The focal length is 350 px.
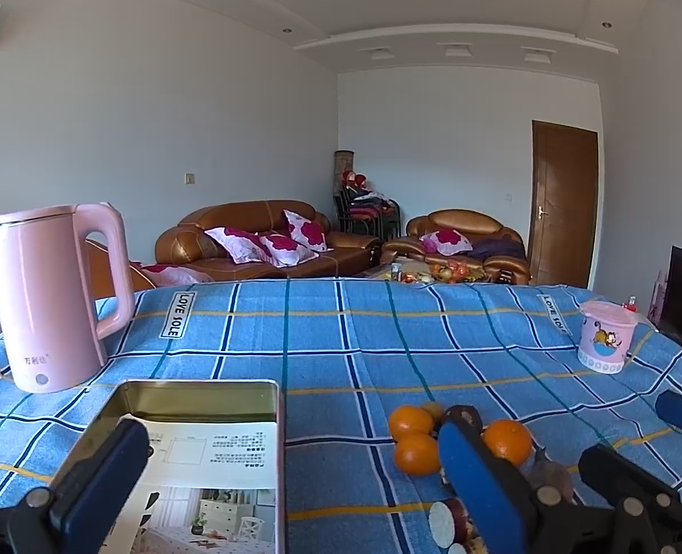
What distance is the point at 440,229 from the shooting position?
12.264 ft

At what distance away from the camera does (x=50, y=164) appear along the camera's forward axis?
5.124ft

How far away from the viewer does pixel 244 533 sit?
0.173m

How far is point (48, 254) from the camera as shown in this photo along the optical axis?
0.925 feet

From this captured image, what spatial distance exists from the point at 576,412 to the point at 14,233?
642 mm

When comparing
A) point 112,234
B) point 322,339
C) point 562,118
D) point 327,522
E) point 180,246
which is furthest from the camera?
point 562,118

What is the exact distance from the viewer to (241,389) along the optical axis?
11.00 inches

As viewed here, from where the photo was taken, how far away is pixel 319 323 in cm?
47.0

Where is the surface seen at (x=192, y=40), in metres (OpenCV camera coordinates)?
(-1.178, -2.133, 2.359)

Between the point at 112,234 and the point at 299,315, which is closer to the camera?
the point at 112,234

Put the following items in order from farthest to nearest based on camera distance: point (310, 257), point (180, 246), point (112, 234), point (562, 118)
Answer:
point (562, 118) > point (310, 257) > point (180, 246) > point (112, 234)

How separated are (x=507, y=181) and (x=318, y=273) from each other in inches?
108.28

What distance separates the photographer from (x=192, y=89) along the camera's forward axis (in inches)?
97.92

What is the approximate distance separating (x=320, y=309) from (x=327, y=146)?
4.291 metres

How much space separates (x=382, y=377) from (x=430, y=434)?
11.7 centimetres

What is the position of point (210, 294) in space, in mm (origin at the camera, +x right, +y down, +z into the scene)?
(-193, 24, 496)

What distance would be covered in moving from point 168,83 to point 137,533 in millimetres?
3001

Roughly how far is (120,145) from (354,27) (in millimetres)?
2753

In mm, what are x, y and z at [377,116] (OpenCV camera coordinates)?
(532, -2148, 4345)

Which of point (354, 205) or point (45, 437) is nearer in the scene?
point (45, 437)

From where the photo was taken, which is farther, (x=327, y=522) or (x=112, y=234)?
(x=112, y=234)

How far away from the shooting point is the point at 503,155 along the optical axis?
3.774 meters

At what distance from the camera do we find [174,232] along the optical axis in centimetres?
236.6
